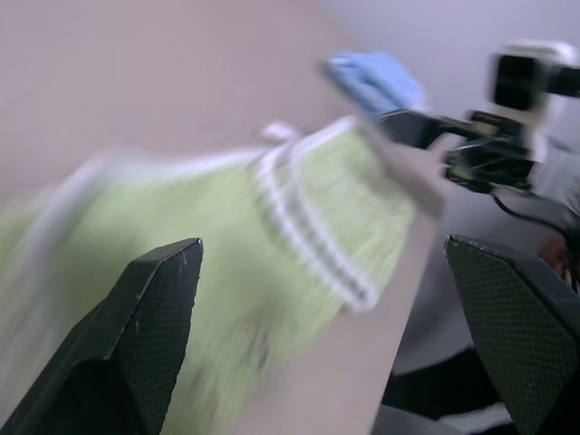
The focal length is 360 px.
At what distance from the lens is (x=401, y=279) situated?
0.931 feet

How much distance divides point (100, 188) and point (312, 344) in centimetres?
12.9

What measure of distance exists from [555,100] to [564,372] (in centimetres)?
27.2

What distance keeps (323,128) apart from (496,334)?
31.3 centimetres

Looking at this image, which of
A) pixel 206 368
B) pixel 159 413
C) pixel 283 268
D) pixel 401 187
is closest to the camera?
pixel 159 413

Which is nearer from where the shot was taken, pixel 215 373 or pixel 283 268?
pixel 215 373

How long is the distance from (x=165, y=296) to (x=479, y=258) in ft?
0.239

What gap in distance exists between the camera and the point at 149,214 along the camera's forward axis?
0.169m

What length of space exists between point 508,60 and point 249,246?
237 millimetres

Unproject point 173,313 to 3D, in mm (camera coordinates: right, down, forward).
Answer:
(-26, 21, 80)

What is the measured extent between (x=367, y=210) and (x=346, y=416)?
17.0 centimetres

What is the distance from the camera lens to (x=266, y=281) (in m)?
0.192

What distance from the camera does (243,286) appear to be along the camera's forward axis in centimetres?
17.9

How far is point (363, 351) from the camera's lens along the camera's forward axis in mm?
212

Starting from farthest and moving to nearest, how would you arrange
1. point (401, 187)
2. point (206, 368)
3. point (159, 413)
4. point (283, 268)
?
point (401, 187) > point (283, 268) > point (206, 368) > point (159, 413)

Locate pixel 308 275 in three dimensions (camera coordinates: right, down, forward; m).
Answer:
(0.011, 0.035, 0.217)

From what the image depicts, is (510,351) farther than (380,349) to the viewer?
No

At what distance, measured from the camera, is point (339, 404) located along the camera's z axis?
0.584ft

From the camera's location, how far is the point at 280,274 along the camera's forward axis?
202 mm

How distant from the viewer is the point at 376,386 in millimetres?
202

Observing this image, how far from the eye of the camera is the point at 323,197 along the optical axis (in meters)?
0.270

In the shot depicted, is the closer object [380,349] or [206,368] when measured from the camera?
[206,368]

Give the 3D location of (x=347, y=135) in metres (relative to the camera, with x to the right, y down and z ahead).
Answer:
(0.059, -0.086, 0.368)
